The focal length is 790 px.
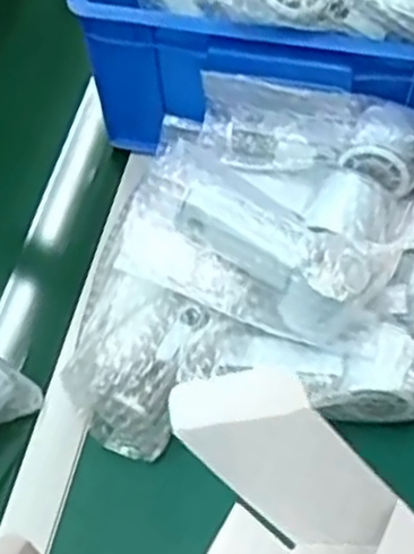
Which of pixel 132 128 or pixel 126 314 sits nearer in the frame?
pixel 126 314

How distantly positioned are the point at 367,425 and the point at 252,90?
0.279 m

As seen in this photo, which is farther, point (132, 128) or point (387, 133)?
point (132, 128)

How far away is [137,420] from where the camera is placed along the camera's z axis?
57.5 cm

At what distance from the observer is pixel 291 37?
604 millimetres

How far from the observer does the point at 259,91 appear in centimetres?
63.6

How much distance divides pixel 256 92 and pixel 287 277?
0.167m

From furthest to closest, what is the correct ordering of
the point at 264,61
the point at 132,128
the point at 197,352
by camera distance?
1. the point at 132,128
2. the point at 264,61
3. the point at 197,352

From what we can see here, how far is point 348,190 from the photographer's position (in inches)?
23.69

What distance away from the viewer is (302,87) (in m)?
0.625

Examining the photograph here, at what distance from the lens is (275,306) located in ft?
1.916

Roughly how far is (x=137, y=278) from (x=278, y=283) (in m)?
0.107

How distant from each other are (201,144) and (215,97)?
0.127ft

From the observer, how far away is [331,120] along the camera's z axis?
2.063 ft

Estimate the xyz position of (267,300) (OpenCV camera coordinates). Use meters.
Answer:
(0.045, 0.018, 0.585)

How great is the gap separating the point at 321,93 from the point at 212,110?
9.4 centimetres

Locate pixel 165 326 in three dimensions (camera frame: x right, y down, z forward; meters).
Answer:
(-0.030, 0.037, 0.579)

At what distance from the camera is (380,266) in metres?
0.565

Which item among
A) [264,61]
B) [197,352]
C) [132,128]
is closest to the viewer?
[197,352]

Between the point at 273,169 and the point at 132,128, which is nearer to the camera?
the point at 273,169

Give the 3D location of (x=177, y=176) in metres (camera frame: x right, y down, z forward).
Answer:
(-0.022, -0.074, 0.593)

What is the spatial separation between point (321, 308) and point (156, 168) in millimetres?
168

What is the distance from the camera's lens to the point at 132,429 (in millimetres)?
575
